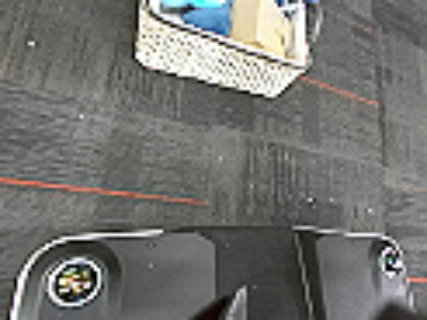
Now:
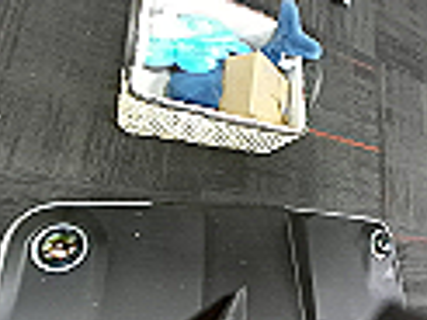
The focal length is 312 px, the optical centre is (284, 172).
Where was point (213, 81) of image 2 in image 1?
[223, 15]
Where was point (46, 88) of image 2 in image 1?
[74, 22]
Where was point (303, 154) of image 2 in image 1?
[307, 102]
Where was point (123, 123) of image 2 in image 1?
[141, 57]
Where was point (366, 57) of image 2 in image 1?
[363, 19]
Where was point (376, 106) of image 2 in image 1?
[375, 64]
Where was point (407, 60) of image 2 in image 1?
[404, 26]
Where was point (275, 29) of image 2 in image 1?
out of view
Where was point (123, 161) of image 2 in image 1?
[142, 93]
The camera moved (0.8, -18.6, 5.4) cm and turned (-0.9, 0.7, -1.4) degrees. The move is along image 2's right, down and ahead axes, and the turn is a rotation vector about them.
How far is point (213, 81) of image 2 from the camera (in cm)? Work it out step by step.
In image 1: (223, 15)
Lens distortion: small
Corrected for the turn = (223, 15) rotated by (0.9, -0.7, 1.4) degrees = (222, 7)
Disparity in y = 7 - 81 = -74 px
Pixels from centre = 7 - 172 = -165 px
Depth = (focal length * move down - pixels from centre * move ahead) / disparity = (312 * (-18.6) - (-165) * 5.4) / (-74) = (-5803.2 - (-891)) / (-74) = -4912.2 / (-74) = 66.4 cm
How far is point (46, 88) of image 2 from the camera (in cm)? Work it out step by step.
In image 1: (74, 22)
Lens distortion: small
Corrected for the turn = (74, 22) rotated by (0.9, -0.7, 1.4) degrees = (71, 9)
Disparity in y = 9 - 88 = -79 px
Pixels from centre = 9 - 172 = -163 px
Depth = (focal length * move down - pixels from centre * move ahead) / disparity = (312 * (-18.6) - (-163) * 5.4) / (-79) = (-5803.2 - (-880.2)) / (-79) = -4923 / (-79) = 62.3 cm
